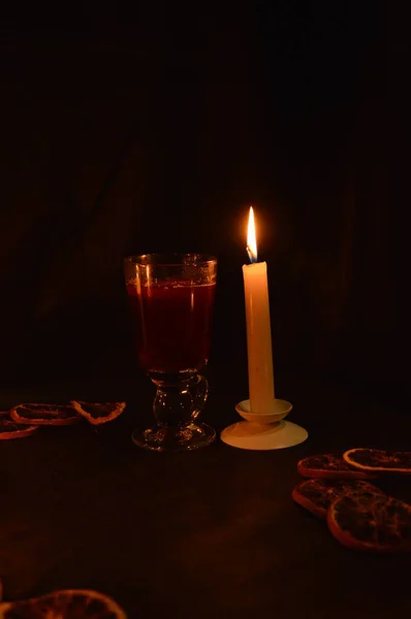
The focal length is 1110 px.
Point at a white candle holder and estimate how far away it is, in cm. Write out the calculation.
Pixel: (263, 428)
Edge pixels: (221, 432), (306, 430)
Size in pixels = sqrt((306 - 221)**2 + (432 - 430)**2) = 85 px
Actual size ~ 6.7 cm
Depth = focal length * actual size / size in pixels = 1110 * 6.7 / 85 = 87.5 cm
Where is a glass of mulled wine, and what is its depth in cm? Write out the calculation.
Pixel: (174, 343)
Edge pixels: (169, 256), (178, 450)
Size in pixels = sqrt((178 - 169)**2 + (450 - 256)**2) = 194 px
Actual size ~ 15.3 cm
Depth = focal length * actual size / size in pixels = 1110 * 15.3 / 194 = 87.5 cm
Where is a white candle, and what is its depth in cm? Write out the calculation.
Pixel: (257, 328)
Edge pixels: (251, 206), (263, 413)
Size in pixels = sqrt((263 - 251)**2 + (413 - 206)**2) = 207 px
Actual size ~ 16.3 cm
Depth = focal length * actual size / size in pixels = 1110 * 16.3 / 207 = 87.4 cm
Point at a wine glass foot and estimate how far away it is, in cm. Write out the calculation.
Pixel: (175, 437)
Edge pixels: (132, 440), (215, 435)
Size in pixels = sqrt((215 - 132)**2 + (440 - 435)**2) = 83 px
Actual size ~ 6.6 cm
Depth = focal length * actual size / size in pixels = 1110 * 6.6 / 83 = 88.3 cm
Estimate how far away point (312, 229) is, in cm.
106.7
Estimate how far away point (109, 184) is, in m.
1.048
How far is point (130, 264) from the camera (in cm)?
88.2
